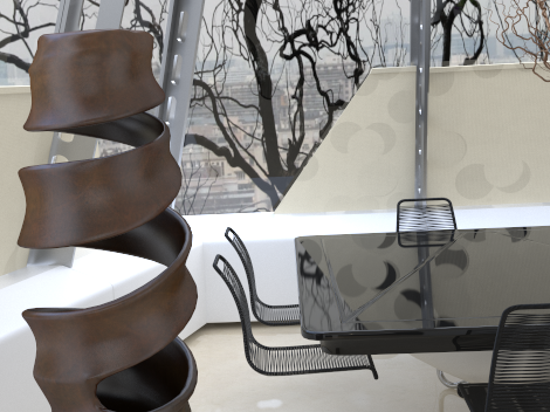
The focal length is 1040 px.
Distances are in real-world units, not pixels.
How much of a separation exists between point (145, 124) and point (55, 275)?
2.72m

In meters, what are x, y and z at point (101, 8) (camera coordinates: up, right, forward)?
(1.05, -0.92, 5.47)

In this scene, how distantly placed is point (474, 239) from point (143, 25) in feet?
8.13

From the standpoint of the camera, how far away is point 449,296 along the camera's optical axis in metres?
4.33

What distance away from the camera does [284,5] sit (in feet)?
23.2

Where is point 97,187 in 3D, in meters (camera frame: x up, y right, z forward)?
(0.05, -0.46, 2.66)

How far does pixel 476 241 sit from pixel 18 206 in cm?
249

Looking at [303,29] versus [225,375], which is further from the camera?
[303,29]

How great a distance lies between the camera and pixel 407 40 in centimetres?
718

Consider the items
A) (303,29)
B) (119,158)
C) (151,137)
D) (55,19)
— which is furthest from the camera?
(303,29)

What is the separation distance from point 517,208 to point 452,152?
60 cm

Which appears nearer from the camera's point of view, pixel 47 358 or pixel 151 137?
pixel 47 358

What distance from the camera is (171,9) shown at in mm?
6979

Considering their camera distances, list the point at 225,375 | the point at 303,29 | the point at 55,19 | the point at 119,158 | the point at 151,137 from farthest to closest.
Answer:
1. the point at 303,29
2. the point at 225,375
3. the point at 55,19
4. the point at 151,137
5. the point at 119,158

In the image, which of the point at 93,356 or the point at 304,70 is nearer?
the point at 93,356

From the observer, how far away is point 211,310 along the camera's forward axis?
7.18 m

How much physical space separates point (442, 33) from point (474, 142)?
2.66 feet

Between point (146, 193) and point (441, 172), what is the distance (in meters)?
5.03

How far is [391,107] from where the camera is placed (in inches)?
287

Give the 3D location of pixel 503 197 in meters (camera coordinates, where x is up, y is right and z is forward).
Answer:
(0.06, 1.64, 7.58)

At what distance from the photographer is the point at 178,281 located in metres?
2.81

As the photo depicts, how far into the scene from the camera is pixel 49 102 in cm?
270

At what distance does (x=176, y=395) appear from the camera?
120 inches
